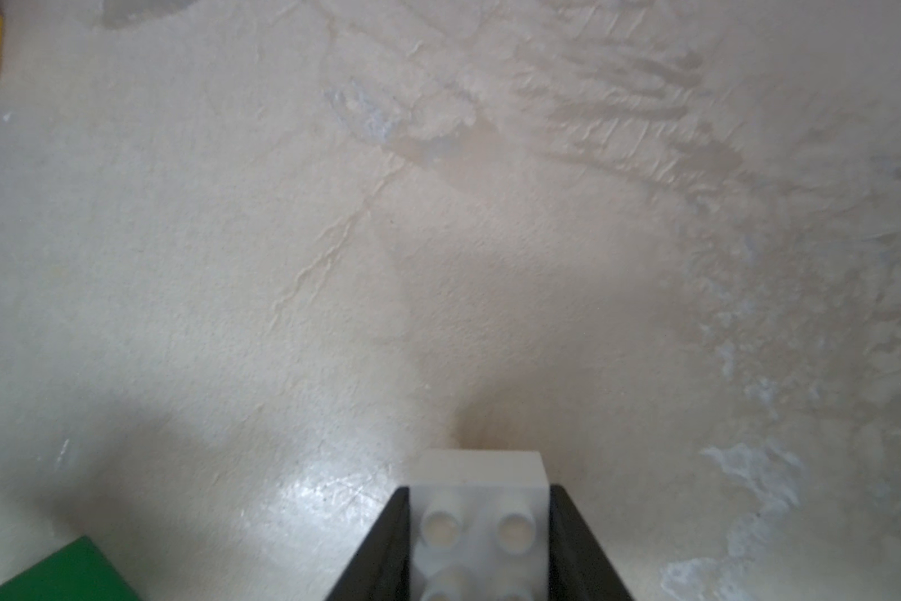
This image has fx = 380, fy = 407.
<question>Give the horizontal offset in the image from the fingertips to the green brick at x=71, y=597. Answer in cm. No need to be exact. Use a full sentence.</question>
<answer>The TCP must translate sideways to align with the green brick at x=71, y=597, by 12 cm to the left.</answer>
